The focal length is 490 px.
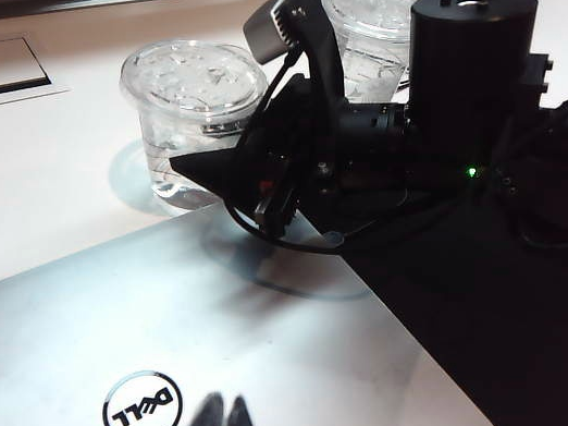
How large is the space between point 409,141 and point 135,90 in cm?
17.0

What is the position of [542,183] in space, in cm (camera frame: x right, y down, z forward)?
(13.7, -1.6, 26.6)

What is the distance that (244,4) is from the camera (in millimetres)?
654

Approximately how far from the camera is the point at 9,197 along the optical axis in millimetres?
365

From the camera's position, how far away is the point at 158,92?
1.010 ft

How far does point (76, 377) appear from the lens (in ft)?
0.859

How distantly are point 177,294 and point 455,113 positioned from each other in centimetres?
19.4

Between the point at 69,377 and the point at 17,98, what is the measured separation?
0.294m

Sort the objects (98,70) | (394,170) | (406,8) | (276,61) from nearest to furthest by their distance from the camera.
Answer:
(394,170) → (406,8) → (98,70) → (276,61)

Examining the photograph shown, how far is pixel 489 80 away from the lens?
254mm

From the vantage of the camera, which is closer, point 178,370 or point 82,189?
point 178,370

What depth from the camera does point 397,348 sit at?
0.308 metres

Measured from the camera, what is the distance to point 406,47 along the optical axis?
0.392m

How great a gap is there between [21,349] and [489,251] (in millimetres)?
337

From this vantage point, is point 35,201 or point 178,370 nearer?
point 178,370

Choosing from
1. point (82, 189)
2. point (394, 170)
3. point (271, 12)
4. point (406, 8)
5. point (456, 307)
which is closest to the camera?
point (271, 12)

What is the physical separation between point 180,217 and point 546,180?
232 mm

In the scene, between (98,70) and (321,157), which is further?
(98,70)

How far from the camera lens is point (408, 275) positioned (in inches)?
14.48

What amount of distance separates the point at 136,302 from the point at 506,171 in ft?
0.745

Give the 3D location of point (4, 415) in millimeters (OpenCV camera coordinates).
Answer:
(-138, 100, 243)

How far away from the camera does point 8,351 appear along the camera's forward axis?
10.46 inches

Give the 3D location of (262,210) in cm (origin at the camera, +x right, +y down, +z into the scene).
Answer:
(-1.2, -0.1, 27.7)
